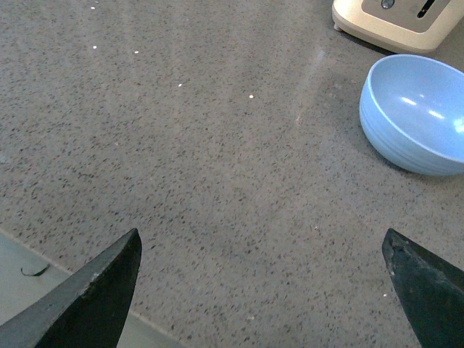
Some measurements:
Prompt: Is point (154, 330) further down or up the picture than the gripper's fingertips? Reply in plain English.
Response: Point (154, 330) is further down in the picture.

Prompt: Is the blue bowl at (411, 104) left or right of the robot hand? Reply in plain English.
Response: The blue bowl is positioned to the gripper's right.

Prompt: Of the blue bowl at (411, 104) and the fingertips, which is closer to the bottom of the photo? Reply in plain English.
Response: The fingertips are closer to the bottom edge than the blue bowl at (411, 104).

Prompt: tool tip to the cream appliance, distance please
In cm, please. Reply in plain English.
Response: The cream appliance lies roughly 38.1 centimetres from the fingertips.

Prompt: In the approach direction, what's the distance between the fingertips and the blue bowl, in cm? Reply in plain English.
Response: To be level with the blue bowl, the gripper must still advance 23.8 centimetres.

